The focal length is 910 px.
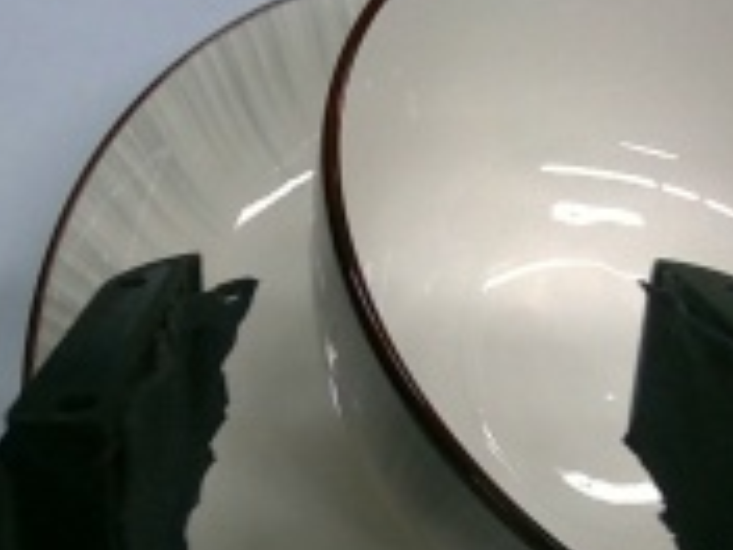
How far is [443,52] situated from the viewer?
0.14m

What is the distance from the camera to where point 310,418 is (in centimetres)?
15.5

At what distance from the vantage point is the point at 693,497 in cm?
9.0

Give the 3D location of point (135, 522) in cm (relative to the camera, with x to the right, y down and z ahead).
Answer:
(-1.9, 2.0, 7.3)

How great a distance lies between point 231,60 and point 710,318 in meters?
0.11

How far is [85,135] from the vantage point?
191 millimetres

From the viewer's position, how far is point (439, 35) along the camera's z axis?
13.7 cm

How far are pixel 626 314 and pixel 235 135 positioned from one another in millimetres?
82

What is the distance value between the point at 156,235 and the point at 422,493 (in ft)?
0.26

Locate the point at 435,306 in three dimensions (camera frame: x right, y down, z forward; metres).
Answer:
(0.012, 0.006, 0.167)

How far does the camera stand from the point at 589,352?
170 mm

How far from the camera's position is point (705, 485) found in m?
0.09

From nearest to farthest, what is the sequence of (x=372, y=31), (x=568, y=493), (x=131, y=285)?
(x=131, y=285)
(x=372, y=31)
(x=568, y=493)

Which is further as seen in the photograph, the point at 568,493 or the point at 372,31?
the point at 568,493

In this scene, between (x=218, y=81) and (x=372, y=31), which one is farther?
(x=218, y=81)

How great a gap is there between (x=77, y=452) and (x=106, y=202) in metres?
0.09

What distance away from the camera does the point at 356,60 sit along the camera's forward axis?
0.12 m

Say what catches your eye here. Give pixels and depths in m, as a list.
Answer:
- plate [189,177]: 0.163 m
